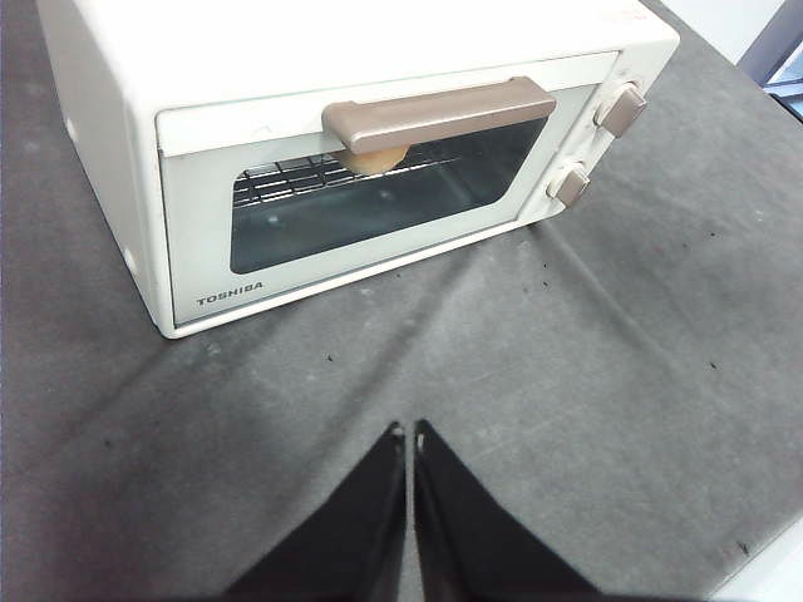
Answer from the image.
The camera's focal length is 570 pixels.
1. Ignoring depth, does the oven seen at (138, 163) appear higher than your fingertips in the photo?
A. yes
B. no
A
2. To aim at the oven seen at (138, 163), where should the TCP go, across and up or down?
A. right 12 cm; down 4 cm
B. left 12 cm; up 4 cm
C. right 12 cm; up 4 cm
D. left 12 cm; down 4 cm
B
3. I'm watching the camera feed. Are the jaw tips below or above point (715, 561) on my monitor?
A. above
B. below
A
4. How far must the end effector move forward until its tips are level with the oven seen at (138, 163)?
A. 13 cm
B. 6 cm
A
